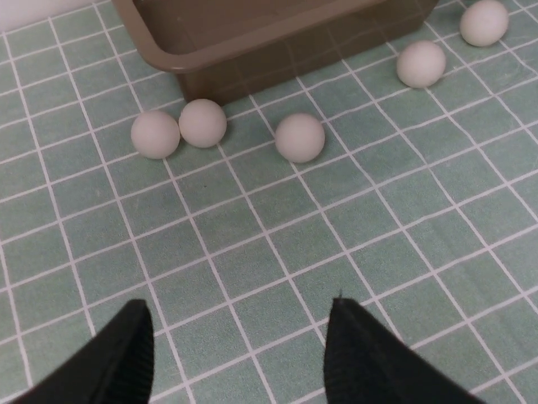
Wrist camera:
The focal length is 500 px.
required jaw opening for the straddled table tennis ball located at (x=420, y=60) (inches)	1.5
